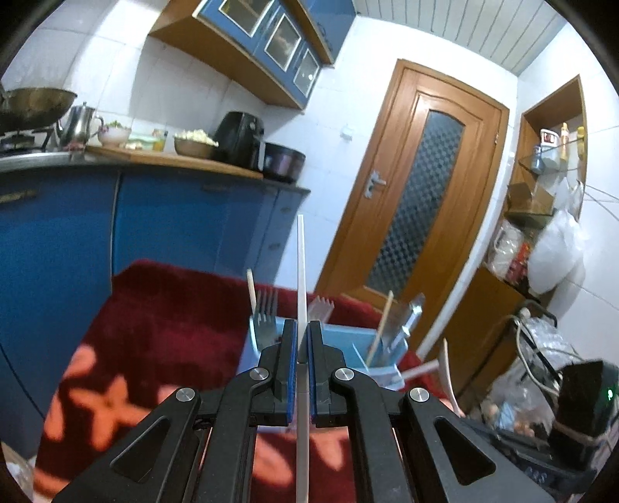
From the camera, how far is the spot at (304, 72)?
About 1.118 metres
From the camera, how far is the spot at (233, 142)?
About 0.978 metres
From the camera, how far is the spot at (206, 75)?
About 0.858 metres
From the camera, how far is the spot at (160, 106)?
About 0.750 metres
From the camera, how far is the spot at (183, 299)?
About 0.363 metres
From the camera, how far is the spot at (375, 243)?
About 1.464 metres
